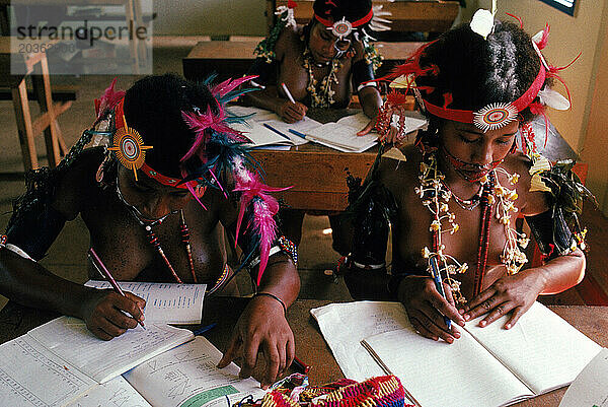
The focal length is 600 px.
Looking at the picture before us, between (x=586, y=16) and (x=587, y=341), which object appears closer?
(x=587, y=341)

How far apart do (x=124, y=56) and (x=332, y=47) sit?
15.0ft

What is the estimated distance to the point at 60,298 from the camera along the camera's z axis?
1245 millimetres

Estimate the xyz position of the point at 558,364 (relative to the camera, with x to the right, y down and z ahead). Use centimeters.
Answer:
(48, 30, 113)

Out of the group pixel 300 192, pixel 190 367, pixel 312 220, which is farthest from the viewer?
pixel 312 220

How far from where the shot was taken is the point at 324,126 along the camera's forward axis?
253cm

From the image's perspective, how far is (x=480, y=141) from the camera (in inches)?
50.9

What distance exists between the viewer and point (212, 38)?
7.27m

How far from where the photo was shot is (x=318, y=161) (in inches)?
92.2

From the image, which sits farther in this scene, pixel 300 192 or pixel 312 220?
pixel 312 220

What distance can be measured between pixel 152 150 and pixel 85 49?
241 inches

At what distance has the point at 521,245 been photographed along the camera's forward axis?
1.49m

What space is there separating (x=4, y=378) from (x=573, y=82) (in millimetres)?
2749

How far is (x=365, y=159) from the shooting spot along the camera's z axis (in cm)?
233

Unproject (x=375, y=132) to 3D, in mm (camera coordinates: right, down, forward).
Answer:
(297, -295, 2502)

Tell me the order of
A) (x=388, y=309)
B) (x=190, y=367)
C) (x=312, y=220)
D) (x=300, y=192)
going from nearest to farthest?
(x=190, y=367), (x=388, y=309), (x=300, y=192), (x=312, y=220)

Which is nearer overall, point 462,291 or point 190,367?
point 190,367

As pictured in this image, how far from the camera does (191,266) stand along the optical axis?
1486mm

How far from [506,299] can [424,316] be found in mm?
186

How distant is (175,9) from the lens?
286 inches

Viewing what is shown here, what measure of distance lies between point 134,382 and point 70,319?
0.25 m

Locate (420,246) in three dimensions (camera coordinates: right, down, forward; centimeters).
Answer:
(29, 11, 149)

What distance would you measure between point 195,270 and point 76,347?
0.40 meters
